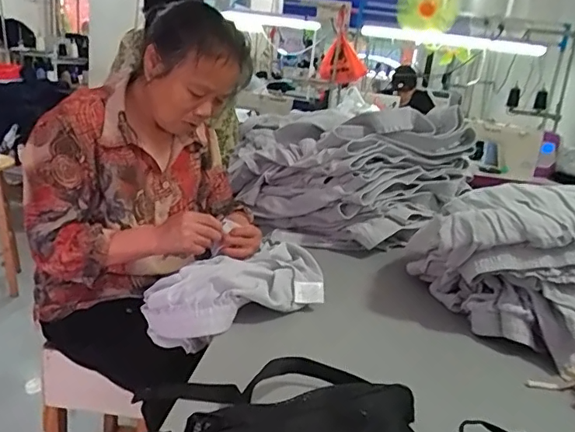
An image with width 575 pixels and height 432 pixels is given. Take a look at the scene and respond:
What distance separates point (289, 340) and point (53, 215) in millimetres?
470

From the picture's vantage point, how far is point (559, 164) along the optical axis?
2.419m

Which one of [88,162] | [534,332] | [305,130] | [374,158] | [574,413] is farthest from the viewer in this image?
[305,130]

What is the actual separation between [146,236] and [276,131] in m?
0.610

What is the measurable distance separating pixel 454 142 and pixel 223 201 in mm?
615

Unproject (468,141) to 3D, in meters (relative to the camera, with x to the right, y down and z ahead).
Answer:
(0.447, -0.185, 1.293)

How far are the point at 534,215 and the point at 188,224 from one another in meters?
0.581

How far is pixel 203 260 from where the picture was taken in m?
0.917

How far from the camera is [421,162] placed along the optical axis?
4.095ft

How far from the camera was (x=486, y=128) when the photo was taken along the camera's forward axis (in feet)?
8.602

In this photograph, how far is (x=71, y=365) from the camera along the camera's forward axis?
3.439 feet

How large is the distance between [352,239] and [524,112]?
194.7cm

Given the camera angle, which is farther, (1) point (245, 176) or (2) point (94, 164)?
(1) point (245, 176)

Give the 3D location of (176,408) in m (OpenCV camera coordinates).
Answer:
(-0.138, 0.240, 0.651)

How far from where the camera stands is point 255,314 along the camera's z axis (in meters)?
0.851

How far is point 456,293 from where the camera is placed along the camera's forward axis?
960 millimetres

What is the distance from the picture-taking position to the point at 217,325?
2.635 feet

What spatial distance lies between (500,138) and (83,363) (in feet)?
7.052

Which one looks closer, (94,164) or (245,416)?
(245,416)

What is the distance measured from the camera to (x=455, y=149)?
50.17 inches

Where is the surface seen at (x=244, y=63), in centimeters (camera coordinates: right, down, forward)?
(-7.9, -28.0, 95.8)

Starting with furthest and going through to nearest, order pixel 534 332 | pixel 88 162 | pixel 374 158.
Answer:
pixel 374 158 > pixel 88 162 > pixel 534 332

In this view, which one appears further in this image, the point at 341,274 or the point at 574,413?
the point at 341,274
